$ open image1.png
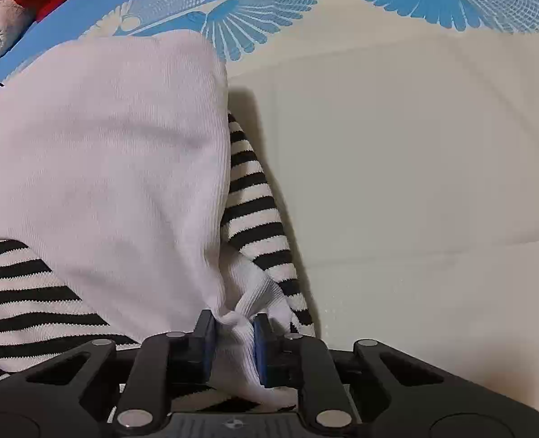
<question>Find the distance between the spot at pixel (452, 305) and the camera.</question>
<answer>approx. 15.5 centimeters</answer>
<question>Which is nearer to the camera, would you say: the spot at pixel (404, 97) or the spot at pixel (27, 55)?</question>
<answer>the spot at pixel (404, 97)</answer>
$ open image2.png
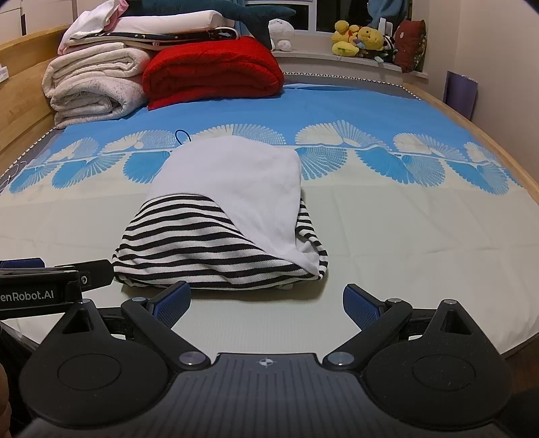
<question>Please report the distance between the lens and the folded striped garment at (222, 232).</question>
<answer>approx. 29.7 centimeters</answer>
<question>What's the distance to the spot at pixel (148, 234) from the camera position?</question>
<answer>approx. 30.7 centimeters</answer>
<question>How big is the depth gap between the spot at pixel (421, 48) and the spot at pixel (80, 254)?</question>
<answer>approx. 67.4 centimeters</answer>
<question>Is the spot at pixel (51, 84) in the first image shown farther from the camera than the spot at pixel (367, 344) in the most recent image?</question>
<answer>yes</answer>
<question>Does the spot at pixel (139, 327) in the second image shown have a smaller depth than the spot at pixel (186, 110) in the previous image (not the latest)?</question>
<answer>yes</answer>
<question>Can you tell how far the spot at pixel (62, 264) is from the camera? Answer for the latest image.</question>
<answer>approx. 34.2 centimeters</answer>
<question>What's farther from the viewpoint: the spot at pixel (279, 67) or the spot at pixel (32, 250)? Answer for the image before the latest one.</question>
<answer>the spot at pixel (279, 67)</answer>
